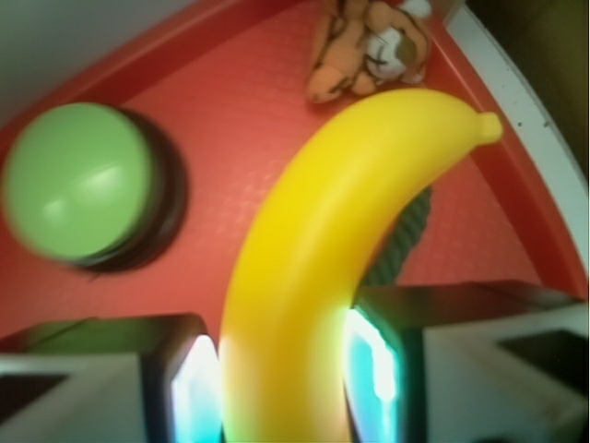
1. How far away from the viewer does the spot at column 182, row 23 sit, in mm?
155
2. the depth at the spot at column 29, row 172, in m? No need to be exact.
0.13
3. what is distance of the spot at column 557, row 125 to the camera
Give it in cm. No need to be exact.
17
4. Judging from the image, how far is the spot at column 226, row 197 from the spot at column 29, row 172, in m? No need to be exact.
0.09
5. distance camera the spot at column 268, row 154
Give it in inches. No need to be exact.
6
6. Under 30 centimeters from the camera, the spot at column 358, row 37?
yes
